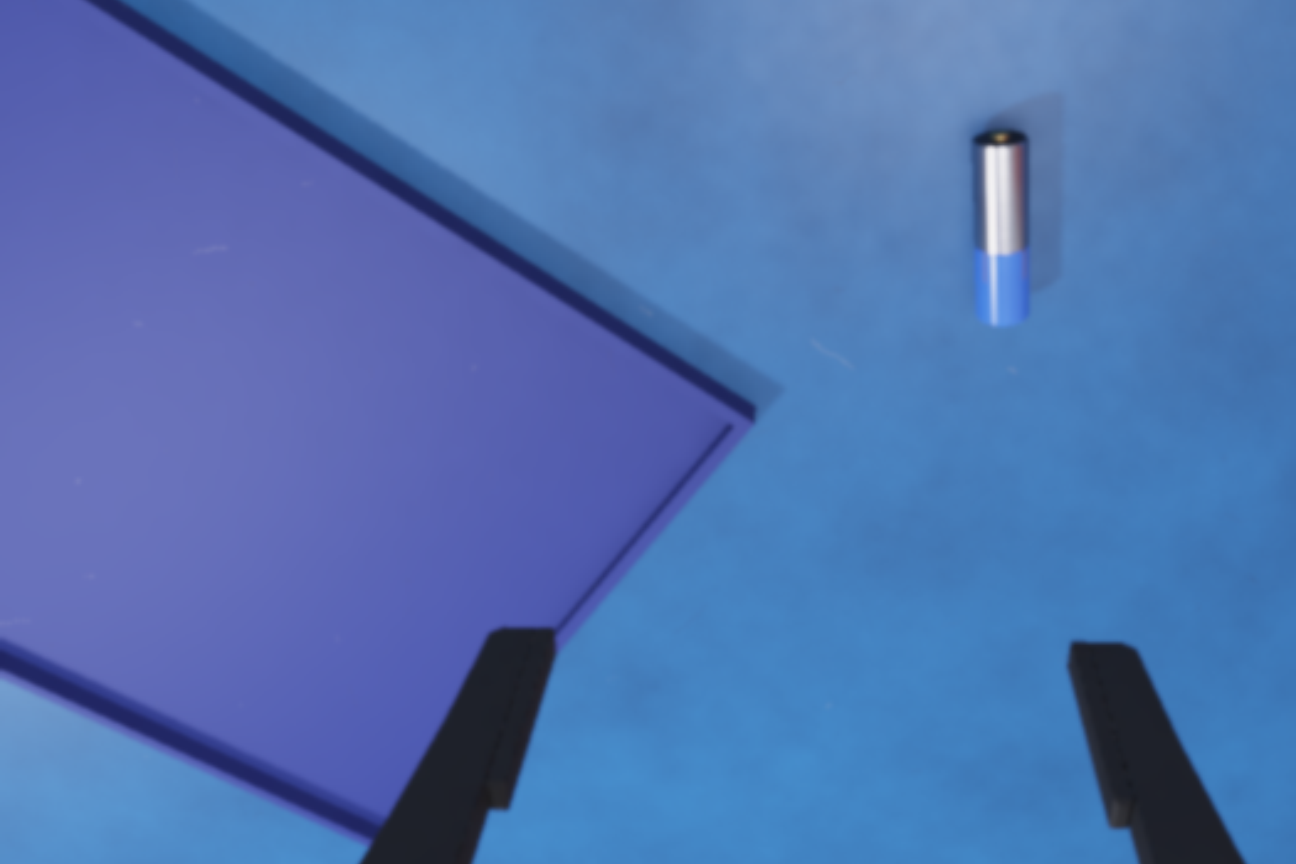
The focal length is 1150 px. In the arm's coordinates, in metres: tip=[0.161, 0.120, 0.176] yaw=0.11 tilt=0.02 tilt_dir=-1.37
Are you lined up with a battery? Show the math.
Battery: pixel (1001, 225)
Going straight down, the gripper lands at: (819, 157)
Offset right in the image ~ 0.047 m
Offset up in the image ~ -0.013 m
Image right, in the arm's axes = (cos(yaw), sin(yaw)) = (cos(0.11), sin(0.11)) = (0.994, 0.110)
Image up, in the arm's axes = (-sin(yaw), cos(yaw)) = (-0.110, 0.994)
Move = offset right * image right + offset up * image up = 0.047 * (0.994, 0.110) + (-0.013) * (-0.110, 0.994) = (0.048, -0.008) m
New position = tip + move = (0.161, 0.120) + (0.048, -0.008) = (0.209, 0.112) m
Distance to move = sqrt(0.048**2 + (-0.008)**2) = 0.049 m
Lined up (within 0.02 m)? 0.049 >= 0.02, so no
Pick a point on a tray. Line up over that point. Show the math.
Tray: pixel (287, 420)
Going straight down, the gripper lands at: (819, 157)
Offset right in the image ~ -0.156 m
Offset up in the image ~ -0.083 m
Image right, in the arm's axes = (cos(yaw), sin(yaw)) = (cos(0.11), sin(0.11)) = (0.994, 0.110)
Image up, in the arm's axes = (-sin(yaw), cos(yaw)) = (-0.110, 0.994)
Move = offset right * image right + offset up * image up = -0.156 * (0.994, 0.110) + (-0.083) * (-0.110, 0.994) = (-0.146, -0.100) m
New position = tip + move = (0.161, 0.120) + (-0.146, -0.100) = (0.015, 0.020) m
Distance to move = sqrt((-0.146)**2 + (-0.100)**2) = 0.177 m
Lined up before moving (within 0.02 m)? 0.177 >= 0.02, so no
